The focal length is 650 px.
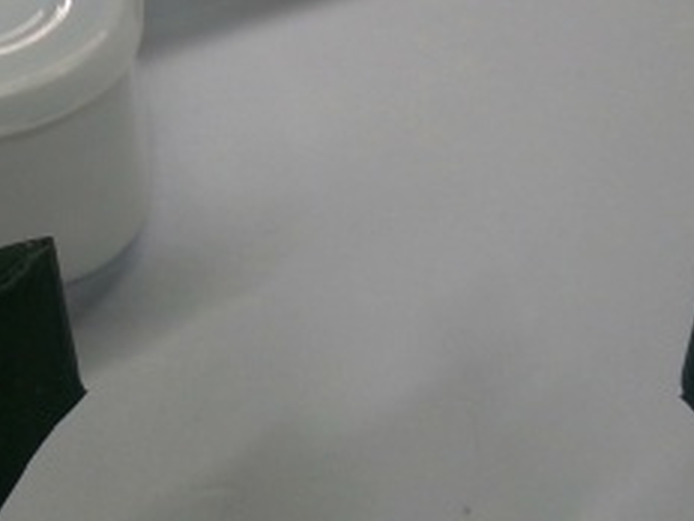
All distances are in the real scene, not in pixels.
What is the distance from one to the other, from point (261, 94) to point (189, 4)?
2.13 inches

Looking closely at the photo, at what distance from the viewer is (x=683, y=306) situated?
0.177 m

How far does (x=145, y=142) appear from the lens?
0.190m

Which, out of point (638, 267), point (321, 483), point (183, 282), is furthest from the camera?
point (638, 267)

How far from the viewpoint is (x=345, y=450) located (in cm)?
14.0

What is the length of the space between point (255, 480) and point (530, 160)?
130 mm

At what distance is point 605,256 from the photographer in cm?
18.4

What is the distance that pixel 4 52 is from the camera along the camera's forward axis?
110 millimetres

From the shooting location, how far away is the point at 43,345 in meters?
0.082

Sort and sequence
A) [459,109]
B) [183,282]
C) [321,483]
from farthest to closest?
1. [459,109]
2. [183,282]
3. [321,483]

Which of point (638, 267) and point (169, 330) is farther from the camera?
point (638, 267)

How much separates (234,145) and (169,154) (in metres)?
0.019

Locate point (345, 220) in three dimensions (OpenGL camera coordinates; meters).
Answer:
(-0.001, 0.011, -0.181)

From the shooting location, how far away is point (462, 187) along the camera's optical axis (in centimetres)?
19.4

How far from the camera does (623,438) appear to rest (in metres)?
0.150

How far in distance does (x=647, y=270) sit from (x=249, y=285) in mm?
110

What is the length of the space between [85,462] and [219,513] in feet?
0.098

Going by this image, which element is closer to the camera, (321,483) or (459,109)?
(321,483)

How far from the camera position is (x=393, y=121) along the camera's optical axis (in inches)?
8.20

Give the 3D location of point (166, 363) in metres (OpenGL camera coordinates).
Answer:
(-0.041, -0.024, -0.147)

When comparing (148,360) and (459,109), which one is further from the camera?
(459,109)

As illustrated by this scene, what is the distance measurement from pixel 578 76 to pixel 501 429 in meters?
0.145

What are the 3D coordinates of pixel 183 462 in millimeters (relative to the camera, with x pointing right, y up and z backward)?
(-34, -42, -134)
